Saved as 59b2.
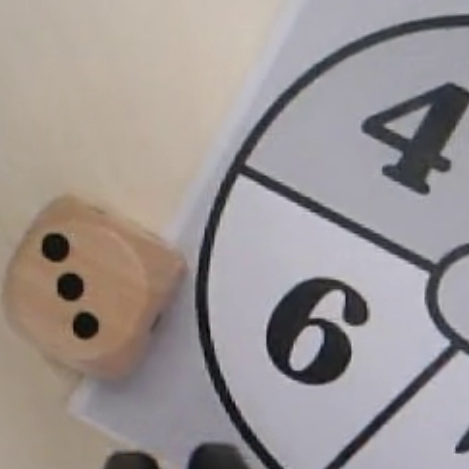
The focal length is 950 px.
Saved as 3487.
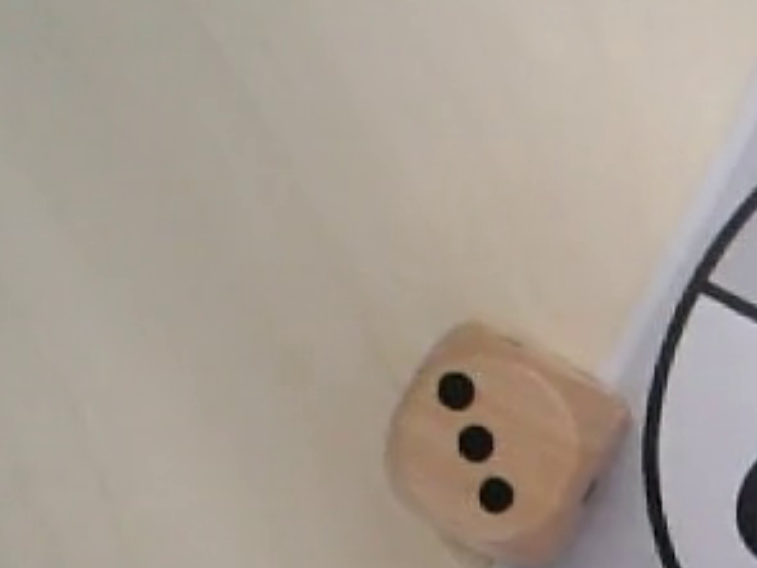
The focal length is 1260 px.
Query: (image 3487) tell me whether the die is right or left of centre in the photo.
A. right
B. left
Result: A
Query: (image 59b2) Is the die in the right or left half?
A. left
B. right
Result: A
